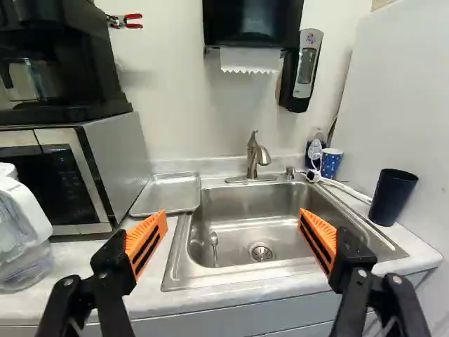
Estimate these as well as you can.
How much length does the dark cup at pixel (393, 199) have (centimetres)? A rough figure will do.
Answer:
18
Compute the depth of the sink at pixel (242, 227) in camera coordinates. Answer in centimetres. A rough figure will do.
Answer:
81
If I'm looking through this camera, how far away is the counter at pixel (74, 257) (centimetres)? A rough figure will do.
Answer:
43
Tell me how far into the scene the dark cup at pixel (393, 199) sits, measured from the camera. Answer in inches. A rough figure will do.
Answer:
19
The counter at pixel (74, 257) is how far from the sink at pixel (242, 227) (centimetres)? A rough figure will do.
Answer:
60
